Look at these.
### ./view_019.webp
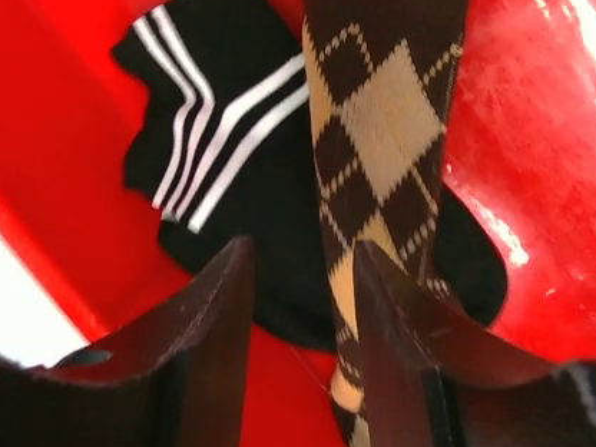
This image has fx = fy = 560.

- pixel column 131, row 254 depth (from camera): 23.0 cm
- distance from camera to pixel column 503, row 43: 19.1 cm
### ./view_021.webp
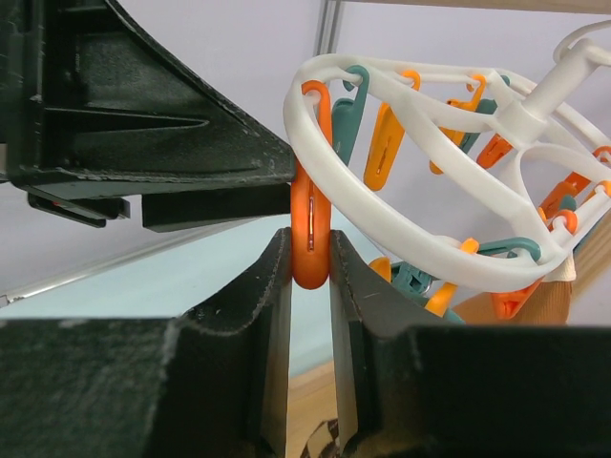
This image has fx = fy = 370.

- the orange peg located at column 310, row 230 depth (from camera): 14.7 cm
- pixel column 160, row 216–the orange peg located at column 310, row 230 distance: 6.4 cm
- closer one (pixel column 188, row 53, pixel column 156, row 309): pixel column 188, row 53
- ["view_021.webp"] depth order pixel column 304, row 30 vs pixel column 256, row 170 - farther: pixel column 304, row 30
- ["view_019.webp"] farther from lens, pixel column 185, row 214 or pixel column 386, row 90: pixel column 185, row 214
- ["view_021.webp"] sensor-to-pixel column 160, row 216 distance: 15.3 cm
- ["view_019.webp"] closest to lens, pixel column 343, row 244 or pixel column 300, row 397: pixel column 343, row 244
